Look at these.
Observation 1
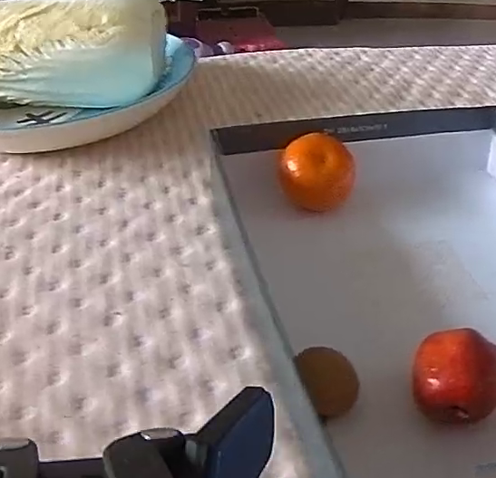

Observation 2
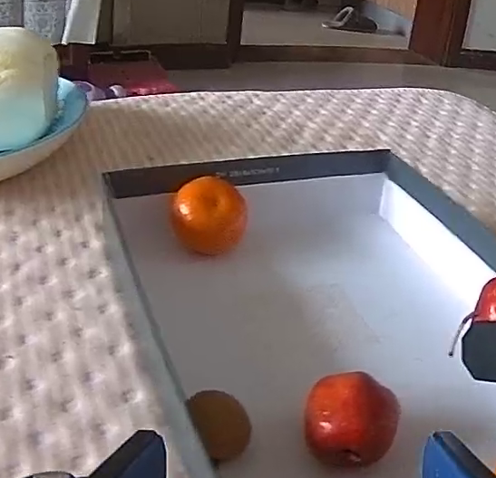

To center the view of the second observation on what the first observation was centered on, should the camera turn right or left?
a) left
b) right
a)
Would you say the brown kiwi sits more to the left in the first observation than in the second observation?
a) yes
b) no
b)
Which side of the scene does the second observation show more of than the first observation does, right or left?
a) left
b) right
b)
